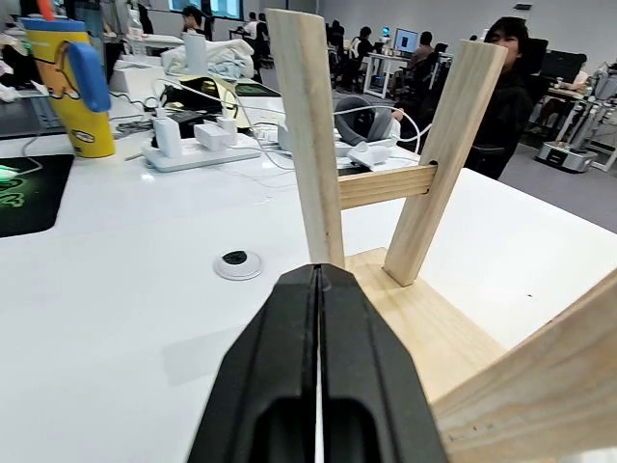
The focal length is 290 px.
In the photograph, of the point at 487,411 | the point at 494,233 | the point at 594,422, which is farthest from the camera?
the point at 494,233

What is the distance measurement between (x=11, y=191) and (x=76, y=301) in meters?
0.298

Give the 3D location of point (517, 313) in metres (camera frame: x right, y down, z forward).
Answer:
(0.226, 0.068, 0.328)

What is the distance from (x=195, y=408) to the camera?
21.5 centimetres

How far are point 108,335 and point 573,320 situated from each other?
12.40 inches

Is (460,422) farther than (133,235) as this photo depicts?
No

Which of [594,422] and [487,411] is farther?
[487,411]

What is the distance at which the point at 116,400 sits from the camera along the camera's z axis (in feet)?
0.702

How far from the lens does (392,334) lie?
68 millimetres

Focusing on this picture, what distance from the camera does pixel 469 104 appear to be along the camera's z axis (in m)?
0.219

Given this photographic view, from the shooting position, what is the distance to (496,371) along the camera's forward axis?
4.82 inches

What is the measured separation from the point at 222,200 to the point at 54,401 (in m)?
0.334

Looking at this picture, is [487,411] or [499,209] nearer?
[487,411]

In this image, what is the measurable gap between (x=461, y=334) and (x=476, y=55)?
0.234 meters

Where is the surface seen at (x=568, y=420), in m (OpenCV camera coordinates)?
(0.098, 0.064, 0.111)

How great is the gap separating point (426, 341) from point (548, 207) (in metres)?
0.503

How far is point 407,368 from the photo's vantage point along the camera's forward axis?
60 millimetres

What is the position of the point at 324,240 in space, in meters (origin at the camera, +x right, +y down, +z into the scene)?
(0.007, -0.009, 0.196)

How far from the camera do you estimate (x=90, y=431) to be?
19.6cm

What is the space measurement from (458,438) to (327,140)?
17.0 cm

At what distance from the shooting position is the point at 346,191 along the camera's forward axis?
219 mm

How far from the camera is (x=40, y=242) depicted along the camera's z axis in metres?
0.345

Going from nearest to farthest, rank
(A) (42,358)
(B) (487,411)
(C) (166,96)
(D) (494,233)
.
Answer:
(B) (487,411)
(A) (42,358)
(D) (494,233)
(C) (166,96)
